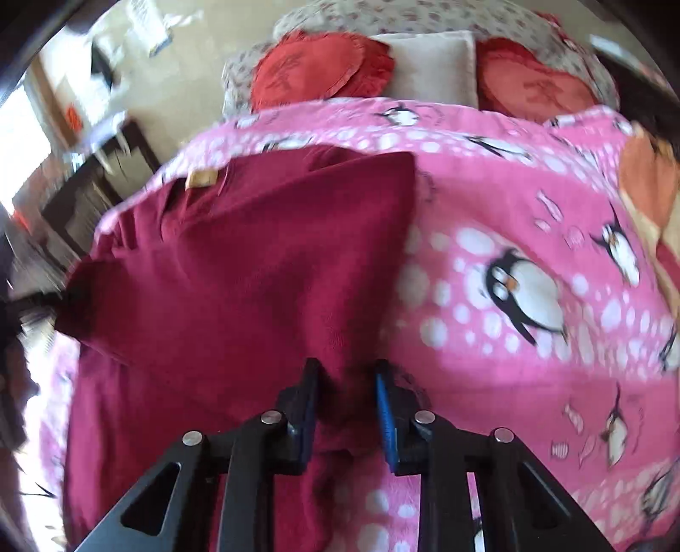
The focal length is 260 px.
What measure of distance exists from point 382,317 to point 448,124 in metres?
0.210

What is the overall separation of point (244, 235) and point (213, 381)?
8.9 centimetres

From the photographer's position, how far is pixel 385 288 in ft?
0.407

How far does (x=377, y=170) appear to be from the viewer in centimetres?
12.6

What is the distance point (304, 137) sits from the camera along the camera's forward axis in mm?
229

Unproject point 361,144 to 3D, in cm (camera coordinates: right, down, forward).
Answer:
(1.5, -12.9, 18.7)

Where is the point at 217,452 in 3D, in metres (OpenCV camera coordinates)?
(-0.039, 0.047, 0.065)

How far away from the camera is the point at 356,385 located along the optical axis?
109 millimetres

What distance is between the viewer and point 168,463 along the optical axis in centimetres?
5.3

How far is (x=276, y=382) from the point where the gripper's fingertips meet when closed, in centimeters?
3.7

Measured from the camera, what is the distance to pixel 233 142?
0.805ft

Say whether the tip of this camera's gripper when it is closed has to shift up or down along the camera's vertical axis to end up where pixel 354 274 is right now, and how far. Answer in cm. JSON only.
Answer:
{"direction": "up", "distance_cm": 4.9}

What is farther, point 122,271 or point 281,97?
point 281,97

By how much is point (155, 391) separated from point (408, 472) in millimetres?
185

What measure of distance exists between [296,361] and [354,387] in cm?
3.7

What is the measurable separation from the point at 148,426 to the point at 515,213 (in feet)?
0.977

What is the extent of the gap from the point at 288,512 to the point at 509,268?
170 millimetres

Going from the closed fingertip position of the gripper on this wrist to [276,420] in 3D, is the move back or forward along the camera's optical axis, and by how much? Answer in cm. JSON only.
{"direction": "back", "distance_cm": 5.3}

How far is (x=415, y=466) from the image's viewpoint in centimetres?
6.5

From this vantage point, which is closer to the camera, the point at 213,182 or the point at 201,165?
the point at 213,182

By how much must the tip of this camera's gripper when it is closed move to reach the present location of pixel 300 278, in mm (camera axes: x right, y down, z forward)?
(-22, -48, 1)

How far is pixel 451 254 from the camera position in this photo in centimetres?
12.2

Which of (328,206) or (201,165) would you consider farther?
(201,165)

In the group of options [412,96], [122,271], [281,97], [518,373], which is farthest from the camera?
[281,97]

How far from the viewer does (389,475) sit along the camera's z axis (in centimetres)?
10.8

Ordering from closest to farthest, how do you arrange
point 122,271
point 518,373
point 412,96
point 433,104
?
point 518,373 → point 122,271 → point 433,104 → point 412,96

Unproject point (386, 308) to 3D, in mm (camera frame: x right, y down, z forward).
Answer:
(22, 3, 129)
